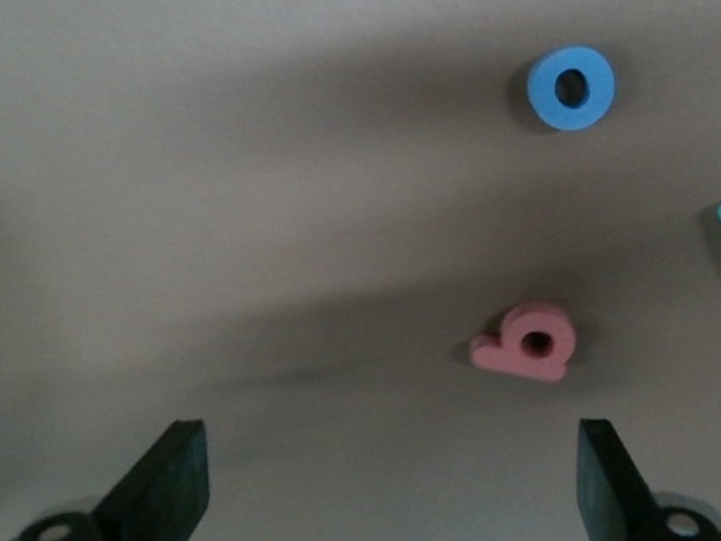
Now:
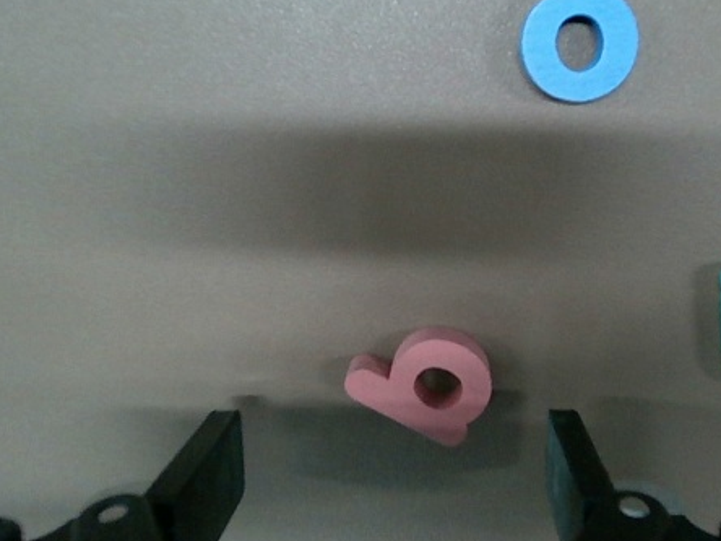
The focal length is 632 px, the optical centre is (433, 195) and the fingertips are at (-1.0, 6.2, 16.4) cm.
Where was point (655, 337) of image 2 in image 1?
[681, 266]
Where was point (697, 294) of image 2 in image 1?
[704, 229]
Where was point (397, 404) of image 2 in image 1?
[512, 363]
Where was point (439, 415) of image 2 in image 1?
[542, 362]
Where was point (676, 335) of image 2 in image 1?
[696, 261]
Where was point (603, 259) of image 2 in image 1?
[631, 224]
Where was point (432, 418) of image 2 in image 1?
[538, 366]
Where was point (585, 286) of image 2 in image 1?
[623, 246]
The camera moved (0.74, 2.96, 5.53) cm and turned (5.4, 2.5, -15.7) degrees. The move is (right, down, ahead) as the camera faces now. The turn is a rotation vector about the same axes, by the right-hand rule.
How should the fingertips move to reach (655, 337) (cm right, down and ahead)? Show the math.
In image 1: (681, 266)
Lens distortion: small
Without the rotation = (681, 266) rotated by (-5.4, -2.5, 15.7) degrees = (618, 386)
Disparity in y = 386 - 337 = 49 px
Pixels from centre = 386 - 195 = 191 px
Depth = (focal length * move down - pixels from centre * move ahead) / disparity = (632 * 2.96 - 191 * 5.53) / 49 = (1870.72 - 1056.23) / 49 = 814.49 / 49 = 16.6 cm
Right of the camera = (x - centre x) * depth / focal length = (655 - 433) * 16.6 / 632 = 5.8 cm
Down from the camera = (y - centre y) * depth / focal length = (337 - 195) * 16.6 / 632 = 3.7 cm
From the fingertips = (right, down, depth) - fingertips = (5.8, 3.7, 16.6) - (-1.0, 6.2, 16.4) = (6.8, -2.5, 0.2) cm
Would closing now pinch that exact spot? no
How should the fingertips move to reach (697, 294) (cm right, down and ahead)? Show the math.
In image 1: (704, 229)
Lens distortion: small
Without the rotation = (704, 229) rotated by (-5.4, -2.5, 15.7) degrees = (649, 356)
Disparity in y = 356 - 294 = 62 px
Pixels from centre = 356 - 195 = 161 px
Depth = (focal length * move down - pixels from centre * move ahead) / disparity = (632 * 2.96 - 161 * 5.53) / 62 = (1870.72 - 890.33) / 62 = 980.39 / 62 = 15.8 cm
Right of the camera = (x - centre x) * depth / focal length = (697 - 433) * 15.8 / 632 = 6.6 cm
Down from the camera = (y - centre y) * depth / focal length = (294 - 195) * 15.8 / 632 = 2.5 cm
From the fingertips = (right, down, depth) - fingertips = (6.6, 2.5, 15.8) - (-1.0, 6.2, 16.4) = (7.6, -3.7, -0.6) cm
Would closing now pinch that exact spot? no
